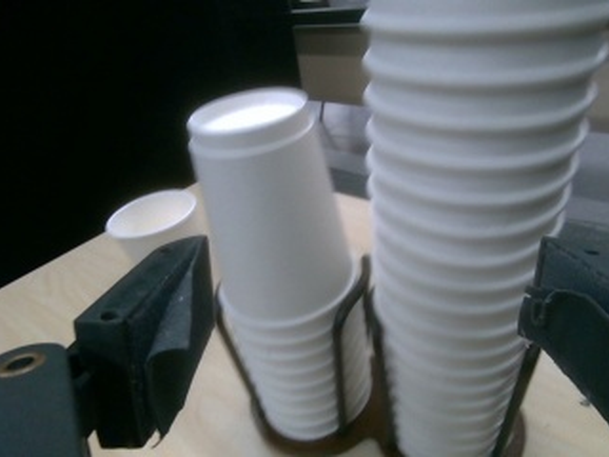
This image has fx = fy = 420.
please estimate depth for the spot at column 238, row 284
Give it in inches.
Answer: 9.1 inches or so.
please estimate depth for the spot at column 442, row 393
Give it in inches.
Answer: 8.5 inches or so.
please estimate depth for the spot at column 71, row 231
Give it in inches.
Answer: 35.3 inches or so.
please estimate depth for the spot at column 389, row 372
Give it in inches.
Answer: 9.2 inches or so.
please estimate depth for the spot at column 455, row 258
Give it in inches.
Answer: 6.4 inches or so.
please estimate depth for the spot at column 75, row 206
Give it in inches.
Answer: 35.3 inches or so.
